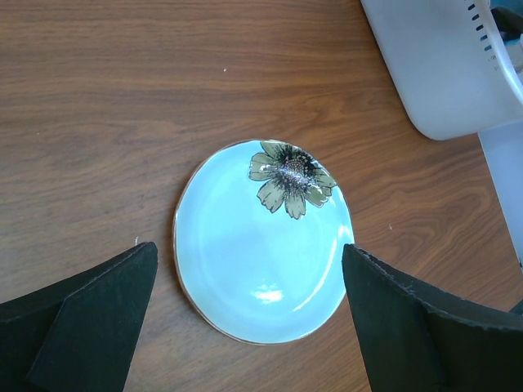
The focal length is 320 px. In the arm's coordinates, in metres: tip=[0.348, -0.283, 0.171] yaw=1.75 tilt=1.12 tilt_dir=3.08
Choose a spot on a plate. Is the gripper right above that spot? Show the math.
Plate: at (262, 230)
Spot straight below the gripper: (184, 260)
Error right in the picture ≈ 0.080 m
Error up in the picture ≈ 0.030 m
Picture right, in the arm's axes = (cos(yaw), sin(yaw)) = (cos(1.75), sin(1.75)) = (-0.178, 0.984)
Picture up, in the arm's axes = (-sin(yaw), cos(yaw)) = (-0.984, -0.178)
Move = error right × picture right + error up × picture up = 0.080 × (-0.178, 0.984) + 0.030 × (-0.984, -0.178) = (-0.044, 0.073) m
Target = tip + move = (0.348, -0.283) + (-0.044, 0.073) = (0.304, -0.210) m
Distance to move = √((-0.044)² + 0.073²) = 0.085 m
Lined up (within 0.02 m)? 0.085 ≥ 0.02, so no
